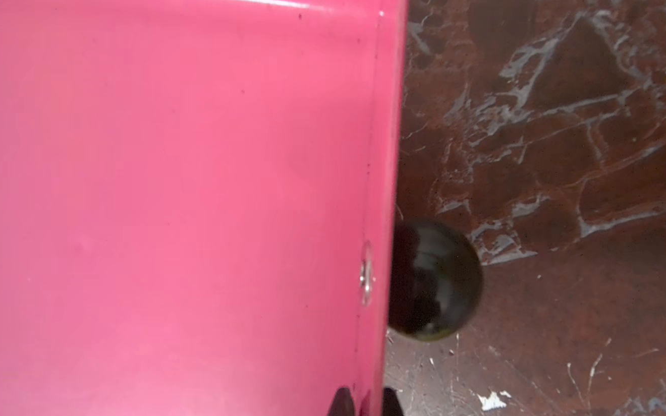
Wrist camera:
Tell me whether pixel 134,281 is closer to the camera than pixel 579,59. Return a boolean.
true
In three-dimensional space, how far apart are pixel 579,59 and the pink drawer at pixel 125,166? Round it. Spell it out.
twenty-one centimetres
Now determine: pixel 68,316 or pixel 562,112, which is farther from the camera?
pixel 562,112
